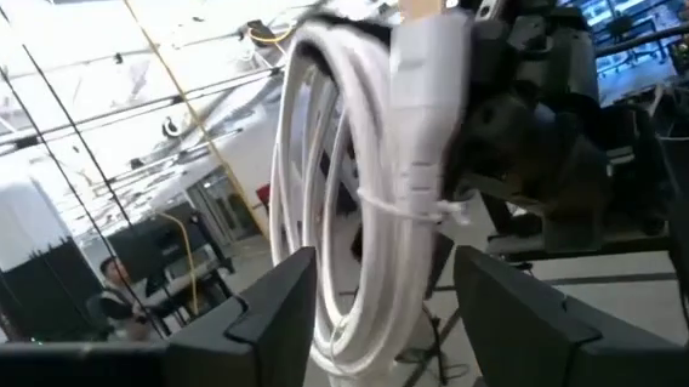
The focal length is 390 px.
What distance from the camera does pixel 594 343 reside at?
2.25 inches

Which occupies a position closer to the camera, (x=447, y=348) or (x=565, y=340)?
(x=565, y=340)

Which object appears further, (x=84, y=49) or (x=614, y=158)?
(x=84, y=49)

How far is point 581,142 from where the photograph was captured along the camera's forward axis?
0.21 m

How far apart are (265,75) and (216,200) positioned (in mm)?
1562

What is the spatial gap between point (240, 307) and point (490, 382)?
0.185ft

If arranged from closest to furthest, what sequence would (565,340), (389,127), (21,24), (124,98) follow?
(565,340) < (389,127) < (21,24) < (124,98)

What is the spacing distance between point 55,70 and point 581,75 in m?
4.20

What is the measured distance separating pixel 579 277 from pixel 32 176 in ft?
14.52

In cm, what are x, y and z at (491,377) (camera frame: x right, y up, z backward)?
(3.2, -4.0, -8.4)

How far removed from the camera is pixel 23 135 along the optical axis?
11.004ft

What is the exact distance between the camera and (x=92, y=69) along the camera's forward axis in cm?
360.5

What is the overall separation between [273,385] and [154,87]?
4.60 m

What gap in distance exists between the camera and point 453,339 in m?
2.44

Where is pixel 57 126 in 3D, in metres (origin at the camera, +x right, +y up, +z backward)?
(-2.654, 0.617, -3.611)

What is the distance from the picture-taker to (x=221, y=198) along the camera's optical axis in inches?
175.19

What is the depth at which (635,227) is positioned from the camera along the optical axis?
0.25 metres

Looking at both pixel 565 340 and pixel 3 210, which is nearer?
pixel 565 340

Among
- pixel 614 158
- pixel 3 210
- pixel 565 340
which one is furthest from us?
pixel 3 210

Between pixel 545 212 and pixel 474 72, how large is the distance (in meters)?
0.11

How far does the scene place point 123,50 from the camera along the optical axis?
358.7cm

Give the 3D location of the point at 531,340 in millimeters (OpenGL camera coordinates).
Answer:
(33, -26, -69)

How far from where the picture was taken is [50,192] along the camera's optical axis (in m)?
3.50
